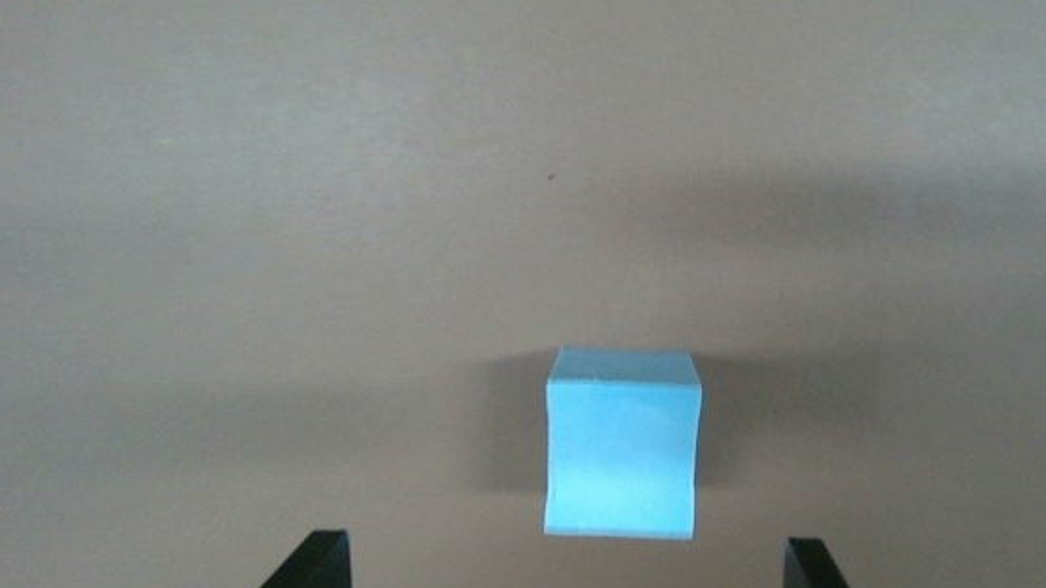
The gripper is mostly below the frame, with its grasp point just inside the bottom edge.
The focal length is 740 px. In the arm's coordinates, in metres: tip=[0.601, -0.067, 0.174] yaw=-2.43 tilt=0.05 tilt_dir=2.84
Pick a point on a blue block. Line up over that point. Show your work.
Blue block: pixel (622, 406)
Going straight down, the gripper lands at: (578, 425)
Error right in the picture: about 0.017 m
Error up in the picture: about 0.007 m
Picture right, in the arm's axes = (cos(yaw), sin(yaw)) = (cos(-2.43), sin(-2.43)) = (-0.757, -0.653)
Picture up, in the arm's axes = (-sin(yaw), cos(yaw)) = (0.653, -0.757)
Move = error right * picture right + error up * picture up = 0.017 * (-0.757, -0.653) + 0.007 * (0.653, -0.757) = (-0.008, -0.016) m
Target = tip + move = (0.601, -0.067) + (-0.008, -0.016) = (0.593, -0.083) m
Distance to move = sqrt((-0.008)^2 + (-0.016)^2) = 0.018 m
Lined up before the move (within 0.02 m)? 0.018 < 0.02, so yes
